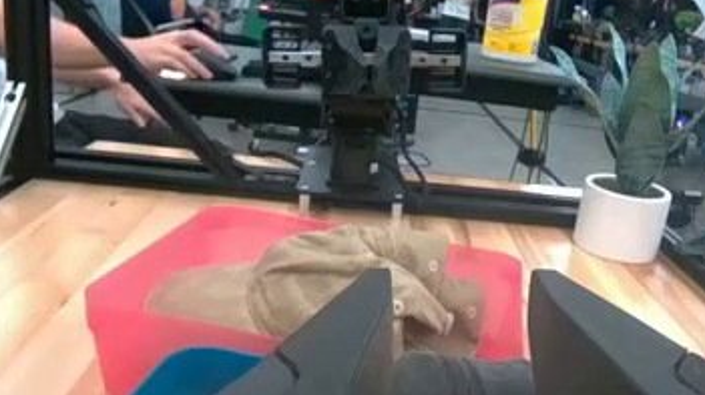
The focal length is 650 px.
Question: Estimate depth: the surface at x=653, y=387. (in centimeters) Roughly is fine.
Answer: around 7 cm

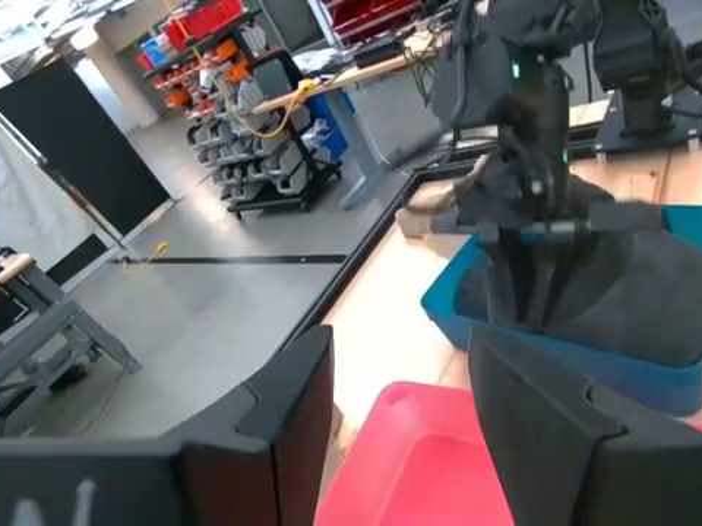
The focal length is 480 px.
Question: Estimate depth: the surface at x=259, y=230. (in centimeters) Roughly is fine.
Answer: around 377 cm

